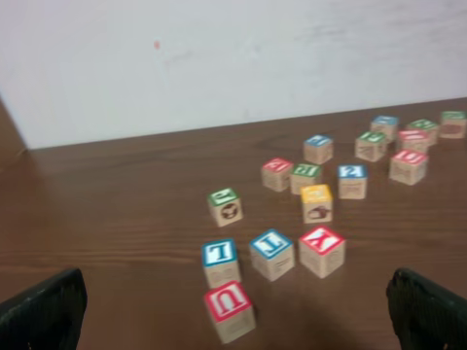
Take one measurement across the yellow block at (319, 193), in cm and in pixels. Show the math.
Actual span ≈ 3.2 cm
Edge pixels: (301, 193), (331, 193)
Span in pixels = 331 - 301 = 30 px
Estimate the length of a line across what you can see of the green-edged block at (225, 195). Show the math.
Actual span ≈ 3.1 cm
Edge pixels: (210, 201), (235, 192)
Span in pixels = sqrt((235 - 210)^2 + (201 - 192)^2) = 27 px
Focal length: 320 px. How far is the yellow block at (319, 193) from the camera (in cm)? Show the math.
Distance = focal length * actual span / span in pixels = 320 * 3.2 / 30 = 34.1 cm
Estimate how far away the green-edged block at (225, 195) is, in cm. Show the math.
Distance = focal length * actual span / span in pixels = 320 * 3.1 / 27 = 36.7 cm
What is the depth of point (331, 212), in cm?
36.2
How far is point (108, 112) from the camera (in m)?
0.64
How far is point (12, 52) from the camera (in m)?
0.59
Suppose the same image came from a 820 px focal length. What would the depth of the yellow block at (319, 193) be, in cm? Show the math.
Distance = focal length * actual span / span in pixels = 820 * 3.2 / 30 = 87.5 cm
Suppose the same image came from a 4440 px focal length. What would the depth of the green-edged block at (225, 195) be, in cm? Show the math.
Distance = focal length * actual span / span in pixels = 4440 * 3.1 / 27 = 509.8 cm
